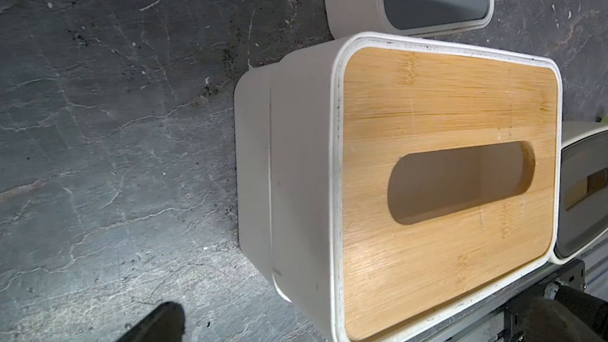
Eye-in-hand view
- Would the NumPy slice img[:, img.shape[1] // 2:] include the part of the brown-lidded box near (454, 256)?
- Yes
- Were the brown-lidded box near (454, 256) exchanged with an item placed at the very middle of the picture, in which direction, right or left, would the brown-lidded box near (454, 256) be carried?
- Left
